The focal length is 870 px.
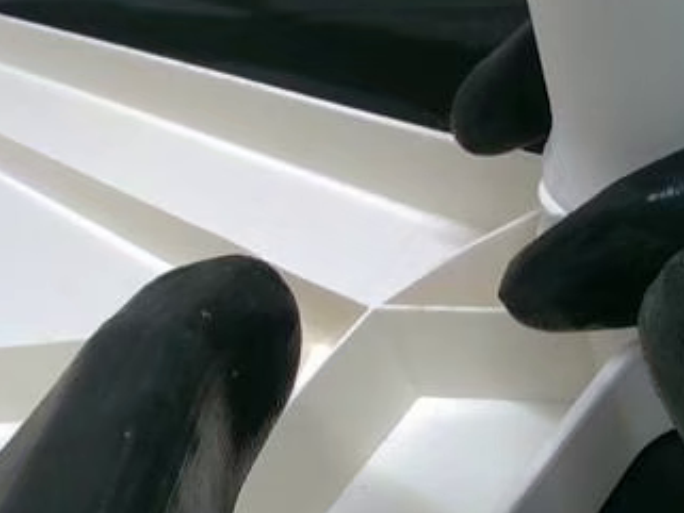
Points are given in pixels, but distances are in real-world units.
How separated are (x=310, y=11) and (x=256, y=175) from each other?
105mm

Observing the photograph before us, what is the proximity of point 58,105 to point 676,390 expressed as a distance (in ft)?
0.967

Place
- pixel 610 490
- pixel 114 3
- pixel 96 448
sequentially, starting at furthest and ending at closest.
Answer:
pixel 114 3
pixel 610 490
pixel 96 448

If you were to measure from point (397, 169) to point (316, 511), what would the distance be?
0.092m

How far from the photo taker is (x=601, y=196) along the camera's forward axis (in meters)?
0.135

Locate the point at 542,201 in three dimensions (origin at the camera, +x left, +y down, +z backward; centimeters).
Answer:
(-4.0, -1.1, -17.0)

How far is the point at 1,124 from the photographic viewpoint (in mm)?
343

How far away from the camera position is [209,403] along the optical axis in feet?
0.247

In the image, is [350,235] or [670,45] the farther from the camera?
[350,235]

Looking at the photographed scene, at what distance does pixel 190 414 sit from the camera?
71mm

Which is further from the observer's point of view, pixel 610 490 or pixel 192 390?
pixel 610 490

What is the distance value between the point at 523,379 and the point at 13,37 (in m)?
0.285

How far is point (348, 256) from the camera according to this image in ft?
0.722

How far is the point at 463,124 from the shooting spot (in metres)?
0.194

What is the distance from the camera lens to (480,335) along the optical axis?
175 mm

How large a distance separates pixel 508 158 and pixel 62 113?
199 millimetres

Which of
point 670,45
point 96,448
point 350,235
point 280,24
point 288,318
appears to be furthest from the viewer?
point 280,24

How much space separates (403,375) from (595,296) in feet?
0.197

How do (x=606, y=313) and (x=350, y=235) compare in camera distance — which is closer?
(x=606, y=313)

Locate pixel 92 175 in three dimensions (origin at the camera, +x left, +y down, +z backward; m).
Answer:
(0.081, -0.026, -0.290)

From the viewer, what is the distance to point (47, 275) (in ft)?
0.894

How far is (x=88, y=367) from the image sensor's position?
7.2 centimetres

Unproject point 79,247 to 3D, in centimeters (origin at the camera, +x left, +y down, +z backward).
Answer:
(8.2, -0.3, -27.8)
